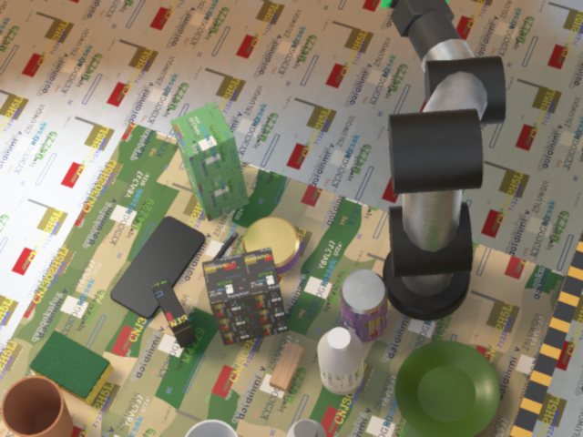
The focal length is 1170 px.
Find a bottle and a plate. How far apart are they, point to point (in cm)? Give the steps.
Bottle: pixel (341, 360), depth ~ 155.9 cm
Plate: pixel (447, 390), depth ~ 165.4 cm
Difference across the image ~ 16.3 cm
Depth difference = 165.4 - 155.9 = 9.5 cm
Total distance = sqrt(difference across the image**2 + depth difference**2) = sqrt(16.3**2 + 9.5**2) = 18.9 cm
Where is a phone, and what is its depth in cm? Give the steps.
Location: (158, 266)
Edge pixels: (128, 309), (186, 225)
Apparent span = sqrt((186 - 128)**2 + (309 - 225)**2) = 102 px
Actual span ~ 15.7 cm
Depth = focal length * actual span / apparent span = 1170 * 15.7 / 102 = 180.1 cm
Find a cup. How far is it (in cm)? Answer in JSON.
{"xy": [35, 409], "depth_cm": 166.2}
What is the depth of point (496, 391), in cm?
163.3
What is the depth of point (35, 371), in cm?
169.0
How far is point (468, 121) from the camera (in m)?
1.381
